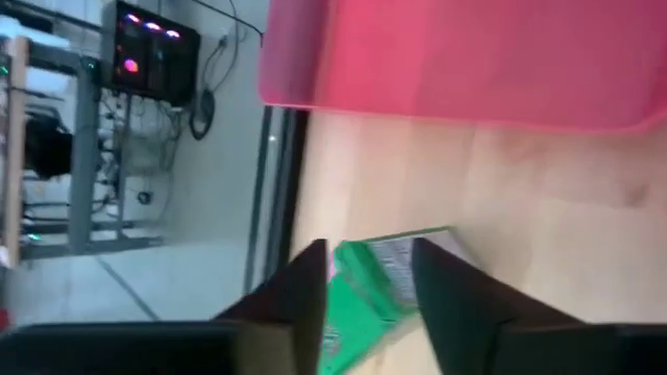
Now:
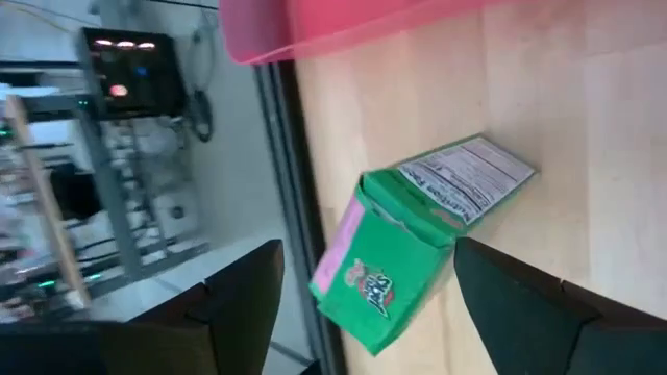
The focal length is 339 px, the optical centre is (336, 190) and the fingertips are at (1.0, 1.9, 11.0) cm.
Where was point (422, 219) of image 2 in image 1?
[379, 292]
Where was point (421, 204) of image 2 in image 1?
[382, 280]
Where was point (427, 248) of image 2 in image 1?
[375, 318]
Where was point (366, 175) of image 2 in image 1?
[345, 242]
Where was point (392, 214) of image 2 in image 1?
[357, 281]
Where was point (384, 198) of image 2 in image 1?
[354, 266]
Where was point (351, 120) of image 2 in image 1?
[344, 176]
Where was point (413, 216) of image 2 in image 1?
[373, 287]
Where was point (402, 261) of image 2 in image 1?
[354, 323]
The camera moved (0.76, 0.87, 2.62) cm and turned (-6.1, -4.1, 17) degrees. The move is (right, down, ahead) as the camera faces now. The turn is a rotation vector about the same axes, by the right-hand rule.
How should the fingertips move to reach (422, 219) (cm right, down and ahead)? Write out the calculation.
Match in image 1: (379, 292)
Lens distortion: small
Corrected for the turn = (379, 292) rotated by (6.1, 4.1, -17) degrees = (425, 235)
Disparity in y = 235 − 219 = 16 px
Pixels from centre = 235 − 190 = 45 px
Depth = (focal length × move down − pixels from centre × move ahead) / disparity = (339 × 0.87 − 45 × 2.62) / 16 = (294.93 − 117.9) / 16 = 177.03 / 16 = 11.1 cm
Right of the camera = (x − centre x) × depth / focal length = (422 − 336) × 11.1 / 339 = 2.8 cm
Down from the camera = (y − centre y) × depth / focal length = (219 − 190) × 11.1 / 339 = 0.9 cm
From the fingertips = (right, down, depth) − fingertips = (2.8, 0.9, 11.1) − (1.0, 1.9, 11.0) = (1.8, -1.0, 0.1) cm
Would closing now pinch that exact spot? yes
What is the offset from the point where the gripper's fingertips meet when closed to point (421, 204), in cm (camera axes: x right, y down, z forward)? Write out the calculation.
Match in image 1: (382, 280)
Lens distortion: small
Corrected for the turn = (382, 280) rotated by (6.1, 4.1, -17) degrees = (425, 223)
Disparity in y = 223 − 204 = 19 px
Pixels from centre = 223 − 190 = 33 px
Depth = (focal length × move down − pixels from centre × move ahead) / disparity = (339 × 0.87 − 33 × 2.62) / 19 = (294.93 − 86.46) / 19 = 208.47 / 19 = 11.0 cm
Right of the camera = (x − centre x) × depth / focal length = (421 − 336) × 11.0 / 339 = 2.8 cm
Down from the camera = (y − centre y) × depth / focal length = (204 − 190) × 11.0 / 339 = 0.5 cm
From the fingertips = (right, down, depth) − fingertips = (2.8, 0.5, 11.0) − (1.0, 1.9, 11.0) = (1.8, -1.4, 0.0) cm
Would closing now pinch that exact spot? maybe
